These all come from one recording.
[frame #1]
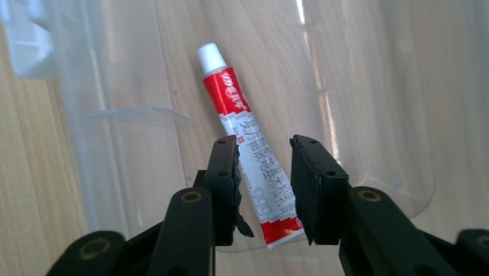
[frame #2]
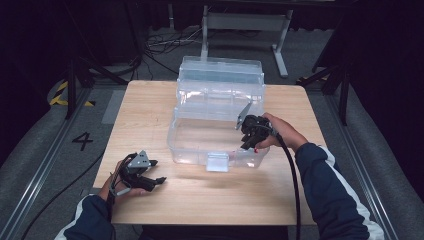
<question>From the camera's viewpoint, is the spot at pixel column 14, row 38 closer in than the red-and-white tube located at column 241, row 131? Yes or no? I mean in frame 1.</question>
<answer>Yes</answer>
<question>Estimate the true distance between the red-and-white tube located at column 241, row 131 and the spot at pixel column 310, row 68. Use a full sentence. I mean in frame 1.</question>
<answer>The real-world distance between the red-and-white tube located at column 241, row 131 and the spot at pixel column 310, row 68 is approximately 68 millimeters.</answer>
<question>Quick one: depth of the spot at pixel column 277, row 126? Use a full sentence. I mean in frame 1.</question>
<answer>The depth of the spot at pixel column 277, row 126 is 170 millimeters.</answer>
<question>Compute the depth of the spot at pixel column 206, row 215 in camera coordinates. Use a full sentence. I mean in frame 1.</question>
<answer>From the lens, the spot at pixel column 206, row 215 is about 62 millimeters away.</answer>
